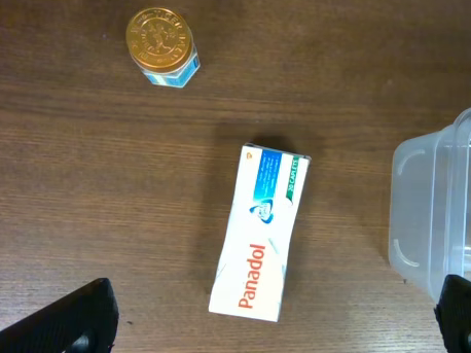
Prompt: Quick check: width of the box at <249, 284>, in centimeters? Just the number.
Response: 4.4

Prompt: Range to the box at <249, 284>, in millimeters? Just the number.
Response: 235

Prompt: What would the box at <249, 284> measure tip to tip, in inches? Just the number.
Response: 4.7

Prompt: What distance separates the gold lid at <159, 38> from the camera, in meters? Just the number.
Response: 0.206

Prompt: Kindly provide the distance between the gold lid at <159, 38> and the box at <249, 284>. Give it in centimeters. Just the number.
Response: 17.2

